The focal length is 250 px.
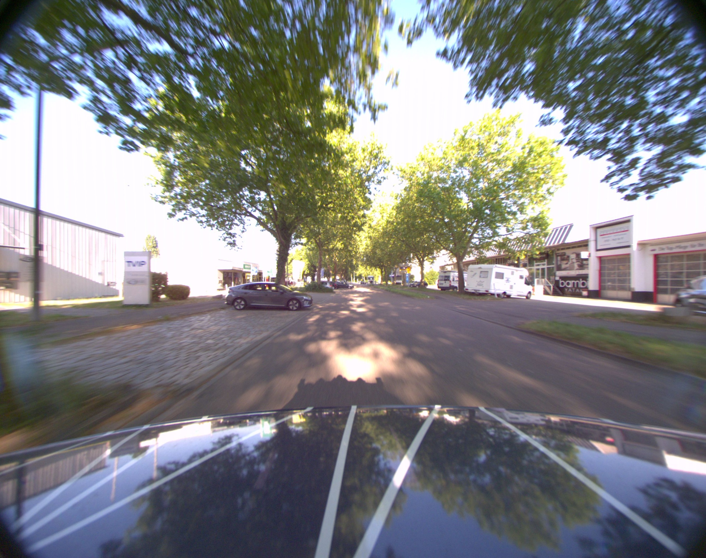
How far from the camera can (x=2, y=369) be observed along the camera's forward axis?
9.48 ft

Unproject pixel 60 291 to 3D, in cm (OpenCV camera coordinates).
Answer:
(-1804, 59, 1523)

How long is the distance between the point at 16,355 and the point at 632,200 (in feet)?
50.4

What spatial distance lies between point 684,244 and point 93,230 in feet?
140

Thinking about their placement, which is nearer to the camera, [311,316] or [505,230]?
[311,316]

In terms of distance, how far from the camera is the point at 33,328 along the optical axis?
24.2 ft

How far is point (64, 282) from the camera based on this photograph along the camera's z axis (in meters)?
15.5

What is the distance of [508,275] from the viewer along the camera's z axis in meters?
20.5

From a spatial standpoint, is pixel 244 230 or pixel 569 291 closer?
pixel 244 230

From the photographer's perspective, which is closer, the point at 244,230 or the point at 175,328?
the point at 175,328

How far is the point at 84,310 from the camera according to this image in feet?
36.8

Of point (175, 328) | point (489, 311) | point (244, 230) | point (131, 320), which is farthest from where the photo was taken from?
point (244, 230)

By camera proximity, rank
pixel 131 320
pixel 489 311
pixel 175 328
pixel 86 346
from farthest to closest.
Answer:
1. pixel 489 311
2. pixel 131 320
3. pixel 175 328
4. pixel 86 346

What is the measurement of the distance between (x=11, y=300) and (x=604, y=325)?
26.6 m

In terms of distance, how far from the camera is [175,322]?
9.24 metres

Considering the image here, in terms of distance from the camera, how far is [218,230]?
19.1 metres

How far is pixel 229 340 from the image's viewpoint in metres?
6.91

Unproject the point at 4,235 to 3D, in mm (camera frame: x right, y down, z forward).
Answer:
(-18143, -2394, 12852)

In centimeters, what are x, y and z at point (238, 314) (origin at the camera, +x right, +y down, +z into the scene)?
(-559, 156, 1192)

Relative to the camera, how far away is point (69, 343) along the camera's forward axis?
19.4 feet

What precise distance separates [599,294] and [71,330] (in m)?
37.1

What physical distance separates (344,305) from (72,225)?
18.3m

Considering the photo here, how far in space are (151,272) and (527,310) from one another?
18.4 meters
